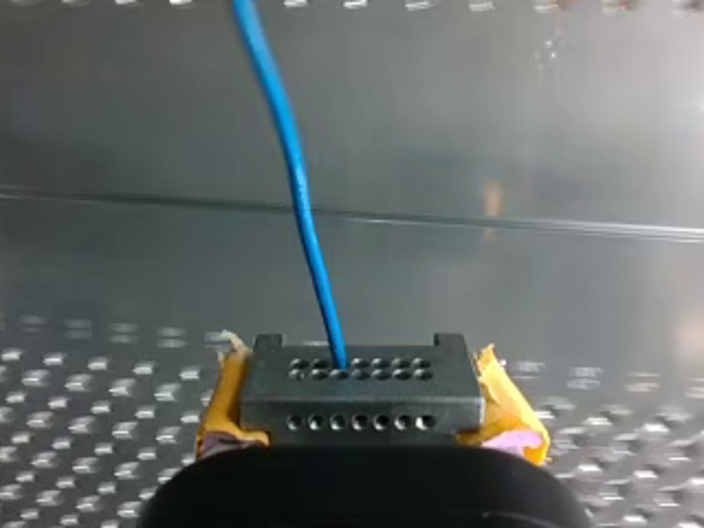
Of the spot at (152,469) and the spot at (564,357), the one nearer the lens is the spot at (564,357).
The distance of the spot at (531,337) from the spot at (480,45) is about 10.2 centimetres.
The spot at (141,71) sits 23.5 centimetres from the camera.
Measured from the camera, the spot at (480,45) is 21.4 centimetres away.
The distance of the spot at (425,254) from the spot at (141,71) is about 11.9 centimetres.
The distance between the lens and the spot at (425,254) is 23.7 centimetres.
